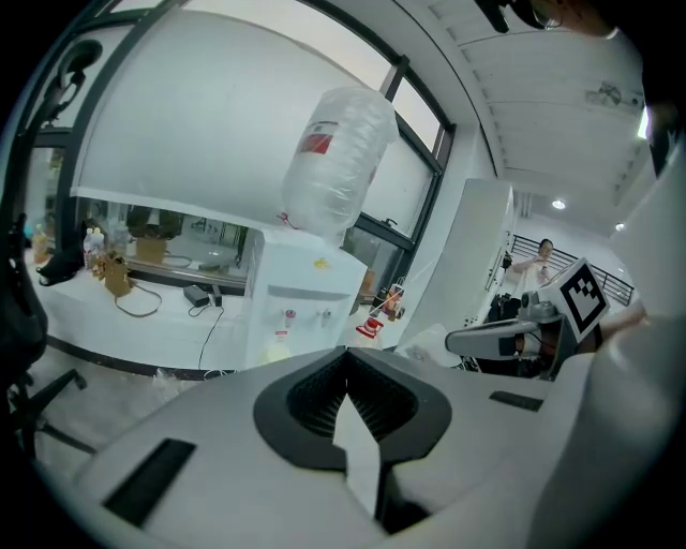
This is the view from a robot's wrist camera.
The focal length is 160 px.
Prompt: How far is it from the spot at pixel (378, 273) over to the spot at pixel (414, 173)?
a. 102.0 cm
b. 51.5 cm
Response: a

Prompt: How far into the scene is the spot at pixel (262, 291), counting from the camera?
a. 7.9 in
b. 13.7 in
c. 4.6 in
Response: b

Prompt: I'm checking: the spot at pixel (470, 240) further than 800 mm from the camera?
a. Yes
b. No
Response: a

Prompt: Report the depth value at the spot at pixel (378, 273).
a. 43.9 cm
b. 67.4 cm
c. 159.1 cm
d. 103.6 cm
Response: c

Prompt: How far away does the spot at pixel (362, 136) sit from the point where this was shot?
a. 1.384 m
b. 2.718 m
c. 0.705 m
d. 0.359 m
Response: d

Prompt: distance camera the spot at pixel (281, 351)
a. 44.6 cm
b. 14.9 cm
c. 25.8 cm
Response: a

